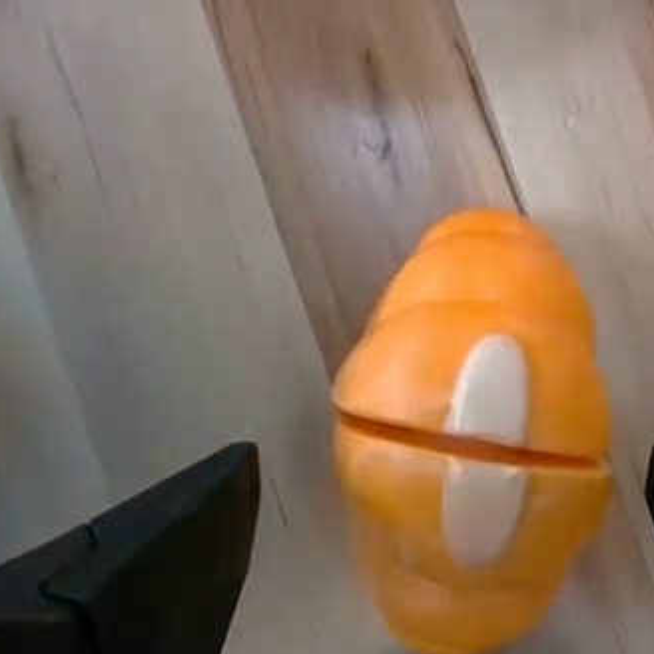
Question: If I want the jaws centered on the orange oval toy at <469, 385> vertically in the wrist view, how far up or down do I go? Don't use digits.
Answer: one inch up

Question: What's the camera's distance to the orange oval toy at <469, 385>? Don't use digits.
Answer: three inches

